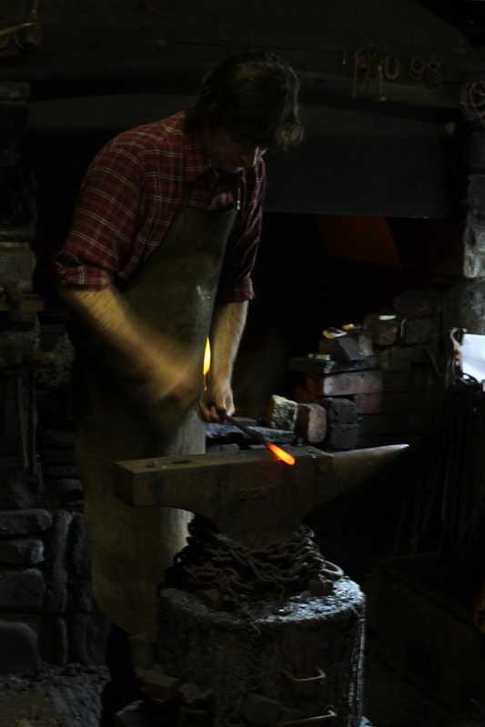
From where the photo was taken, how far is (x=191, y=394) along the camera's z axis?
99.9 inches

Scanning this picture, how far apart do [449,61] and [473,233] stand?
75 cm

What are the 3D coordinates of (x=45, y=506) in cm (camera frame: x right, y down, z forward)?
(-77, 56, 389)

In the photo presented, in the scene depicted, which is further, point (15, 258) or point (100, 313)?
point (15, 258)

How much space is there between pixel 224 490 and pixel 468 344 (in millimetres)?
2354

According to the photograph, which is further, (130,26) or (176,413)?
(130,26)

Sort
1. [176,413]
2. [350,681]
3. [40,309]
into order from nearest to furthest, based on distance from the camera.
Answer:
[350,681], [176,413], [40,309]

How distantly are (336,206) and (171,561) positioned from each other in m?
1.91

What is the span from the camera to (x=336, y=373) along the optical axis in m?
4.57

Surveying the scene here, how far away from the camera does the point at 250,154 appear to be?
247 centimetres

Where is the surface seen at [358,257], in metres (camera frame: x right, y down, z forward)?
(0.63, -0.57, 5.38)

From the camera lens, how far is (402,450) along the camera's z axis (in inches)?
97.0

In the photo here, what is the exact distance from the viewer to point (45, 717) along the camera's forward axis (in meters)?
3.32

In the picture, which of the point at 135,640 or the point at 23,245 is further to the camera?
the point at 23,245

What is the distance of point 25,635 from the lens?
389 cm

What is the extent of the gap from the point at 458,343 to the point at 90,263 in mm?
2267

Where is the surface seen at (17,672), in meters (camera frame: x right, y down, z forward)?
(-0.88, 1.21, 3.89)

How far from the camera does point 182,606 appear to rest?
7.15 ft

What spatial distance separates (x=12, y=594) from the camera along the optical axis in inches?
152

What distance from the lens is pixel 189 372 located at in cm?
253

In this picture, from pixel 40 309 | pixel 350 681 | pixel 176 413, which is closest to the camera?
pixel 350 681

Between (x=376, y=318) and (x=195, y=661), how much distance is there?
2.72 meters

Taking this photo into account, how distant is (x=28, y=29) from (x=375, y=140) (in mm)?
1514
